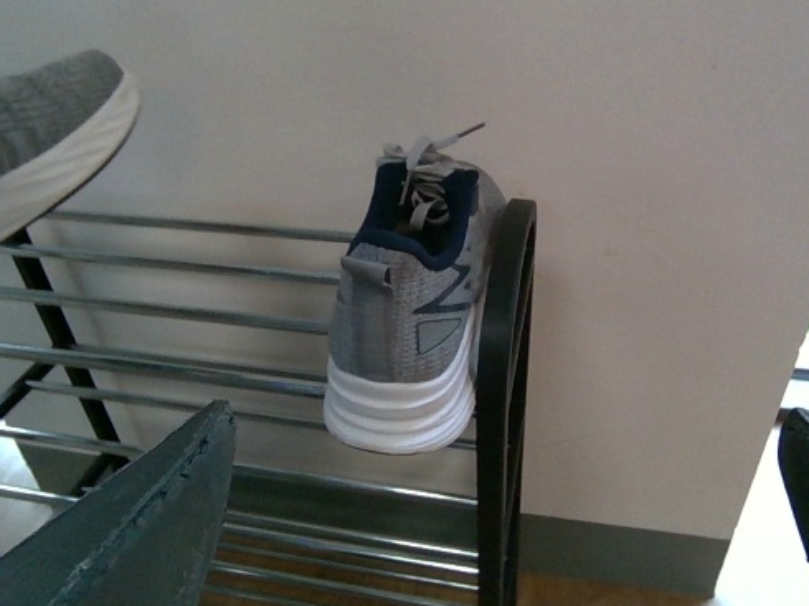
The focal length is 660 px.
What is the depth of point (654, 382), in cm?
63.6
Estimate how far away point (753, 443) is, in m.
0.660
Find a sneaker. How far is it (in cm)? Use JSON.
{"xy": [400, 393], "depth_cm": 31.9}
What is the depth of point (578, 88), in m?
0.496
